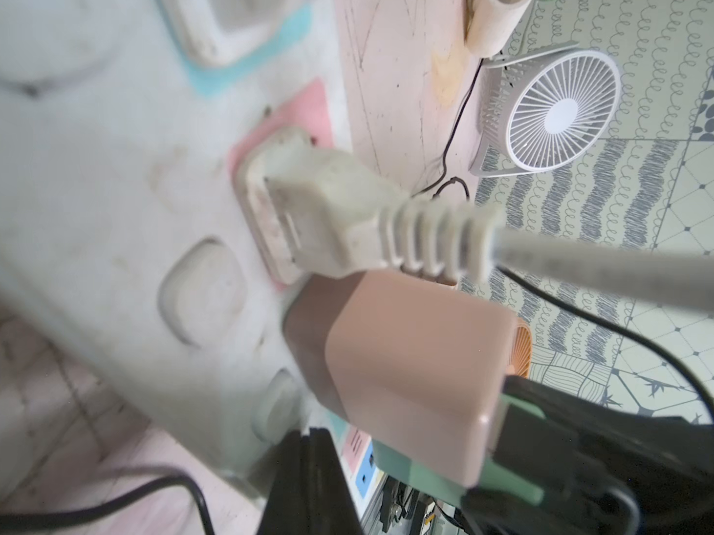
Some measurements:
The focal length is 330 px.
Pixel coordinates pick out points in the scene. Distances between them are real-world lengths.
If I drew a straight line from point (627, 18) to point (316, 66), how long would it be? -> 28.2 in
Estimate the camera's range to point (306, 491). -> 2.8 in
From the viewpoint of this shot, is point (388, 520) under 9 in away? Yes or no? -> no
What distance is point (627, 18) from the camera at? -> 22.1 in
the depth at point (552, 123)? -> 17.2 in
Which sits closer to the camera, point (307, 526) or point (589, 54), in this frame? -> point (307, 526)
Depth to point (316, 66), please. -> 2.7 in
